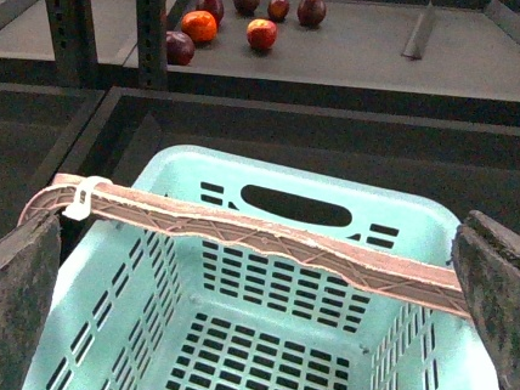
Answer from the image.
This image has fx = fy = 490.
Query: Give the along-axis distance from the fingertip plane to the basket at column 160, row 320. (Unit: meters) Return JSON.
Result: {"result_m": 0.240}
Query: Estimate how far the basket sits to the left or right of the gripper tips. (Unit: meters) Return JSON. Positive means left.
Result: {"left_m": 0.058}
